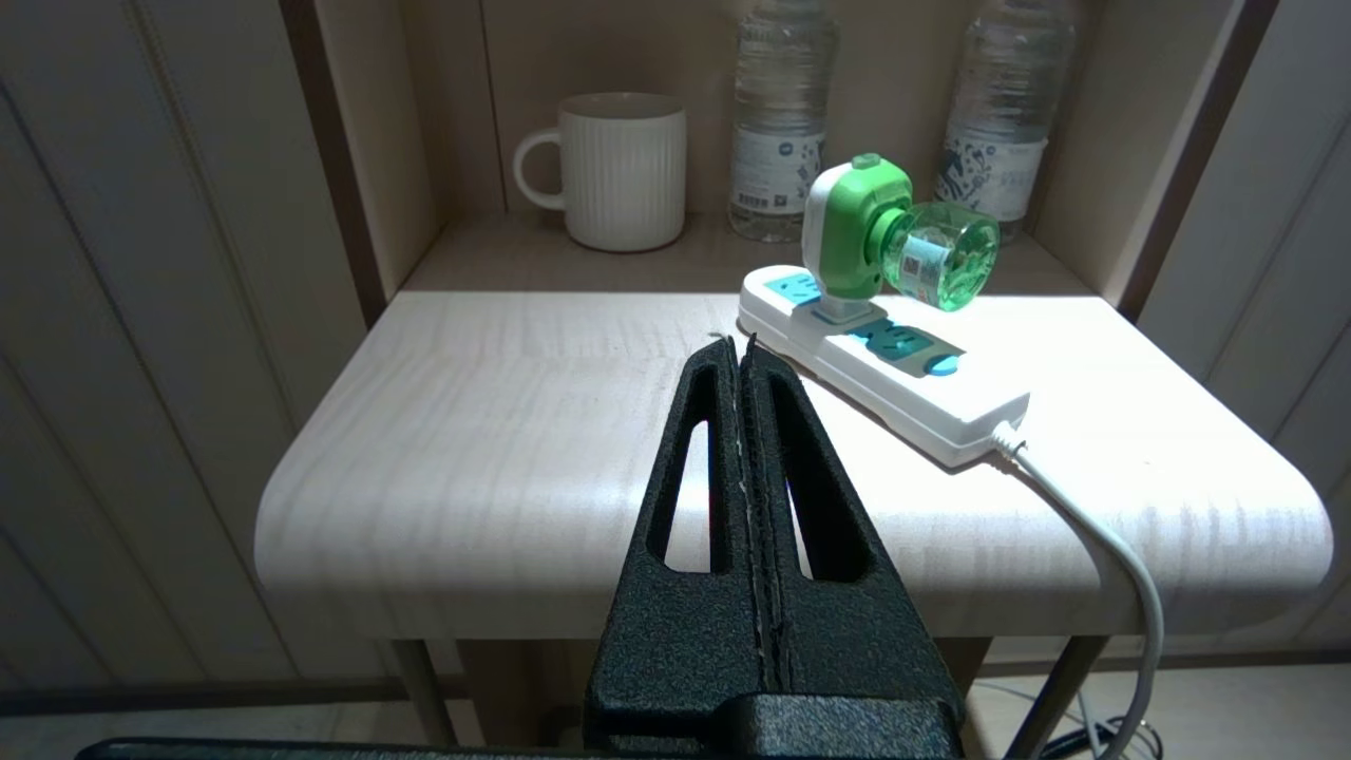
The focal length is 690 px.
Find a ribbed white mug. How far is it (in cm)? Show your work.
Location: (616, 135)
Edges: (513, 172), (685, 172)
Apparent span = 685 - 513 = 172 px
Physical span ≈ 12.5 cm
Depth = focal length × physical span / apparent span = 690 × 12.5 / 172 = 50.1 cm
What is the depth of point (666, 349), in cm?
39.5
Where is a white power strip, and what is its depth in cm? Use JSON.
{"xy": [940, 394], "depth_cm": 30.8}
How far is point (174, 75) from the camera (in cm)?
47.3
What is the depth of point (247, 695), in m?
1.021
